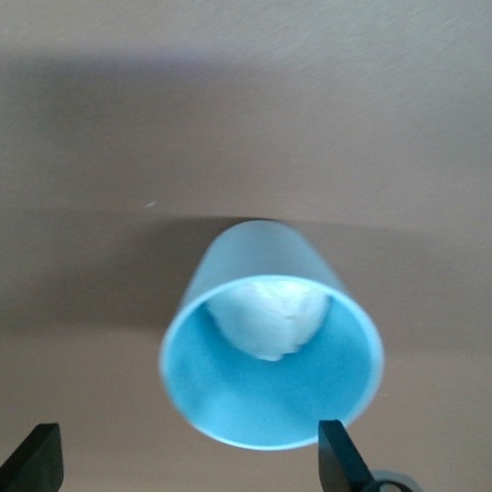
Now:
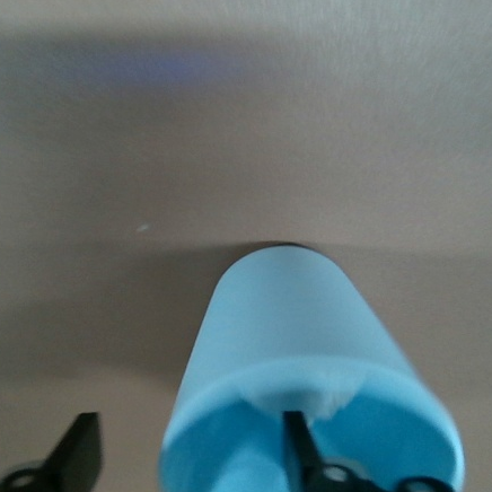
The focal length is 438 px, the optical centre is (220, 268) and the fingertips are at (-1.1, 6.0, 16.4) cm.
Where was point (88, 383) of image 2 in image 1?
[97, 337]
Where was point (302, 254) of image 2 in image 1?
[276, 227]
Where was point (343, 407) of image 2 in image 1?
[303, 343]
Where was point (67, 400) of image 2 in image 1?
[78, 352]
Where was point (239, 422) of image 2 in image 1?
[221, 358]
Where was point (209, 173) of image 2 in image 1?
[204, 162]
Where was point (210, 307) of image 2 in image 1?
[198, 269]
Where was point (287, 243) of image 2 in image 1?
[264, 218]
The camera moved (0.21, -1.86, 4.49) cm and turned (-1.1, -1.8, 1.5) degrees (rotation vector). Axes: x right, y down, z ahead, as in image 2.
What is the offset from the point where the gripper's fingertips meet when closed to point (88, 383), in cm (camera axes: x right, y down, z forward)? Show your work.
Same point in image 1: (97, 337)
Lens distortion: small
Without the rotation = (97, 337) rotated by (1.1, 1.8, -1.5) degrees = (114, 331)
Parallax in y = 331 - 383 = -52 px
Pixels from centre = 331 - 268 = 63 px
Depth = (focal length * move down - pixels from centre * move ahead) / parallax = (438 * (-1.86) - 63 * 4.49) / (-52) = (-814.68 - 282.87) / (-52) = -1097.55 / (-52) = 21.1 cm
Right of the camera = (x - centre x) * depth / focal length = (88 - 220) * 21.1 / 438 = -6.4 cm
Down from the camera = (y - centre y) * depth / focal length = (383 - 268) * 21.1 / 438 = 5.5 cm
From the fingertips = (right, down, depth) - fingertips = (-6.4, 5.5, 21.1) - (-1.1, 6.0, 16.4) = (-5.3, -0.5, 4.7) cm
Between the fingers? no
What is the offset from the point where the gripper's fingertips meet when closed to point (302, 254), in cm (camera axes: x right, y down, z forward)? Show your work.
Same point in image 1: (276, 227)
Lens distortion: small
Without the rotation = (276, 227) rotated by (1.1, 1.8, -1.5) degrees = (289, 217)
Parallax in y = 217 - 254 = -37 px
Pixels from centre = 217 - 268 = -51 px
Depth = (focal length * move down - pixels from centre * move ahead) / parallax = (438 * (-1.86) - (-51) * 4.49) / (-37) = (-814.68 - (-228.99)) / (-37) = -585.69 / (-37) = 15.8 cm
Right of the camera = (x - centre x) * depth / focal length = (302 - 220) * 15.8 / 438 = 3.0 cm
Down from the camera = (y - centre y) * depth / focal length = (254 - 268) * 15.8 / 438 = -0.5 cm
From the fingertips = (right, down, depth) - fingertips = (3.0, -0.5, 15.8) - (-1.1, 6.0, 16.4) = (4.1, -6.5, -0.6) cm
Between the fingers? no
